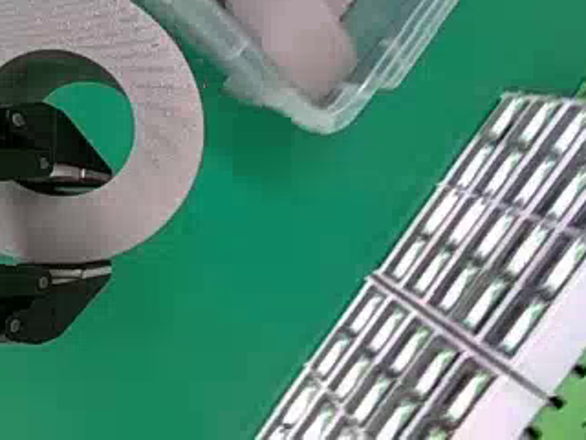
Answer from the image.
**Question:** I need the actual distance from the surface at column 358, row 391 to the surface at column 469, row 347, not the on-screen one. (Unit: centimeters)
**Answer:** About 15.2 centimeters.

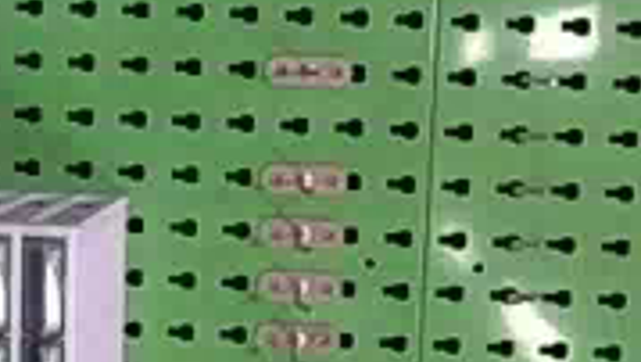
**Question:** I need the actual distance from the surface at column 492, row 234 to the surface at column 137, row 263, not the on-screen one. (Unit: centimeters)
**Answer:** About 33.2 centimeters.

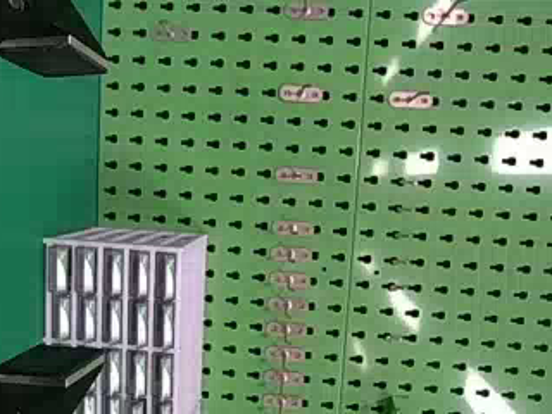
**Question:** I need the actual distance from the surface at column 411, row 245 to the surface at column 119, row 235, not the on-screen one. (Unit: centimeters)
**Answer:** About 53.1 centimeters.

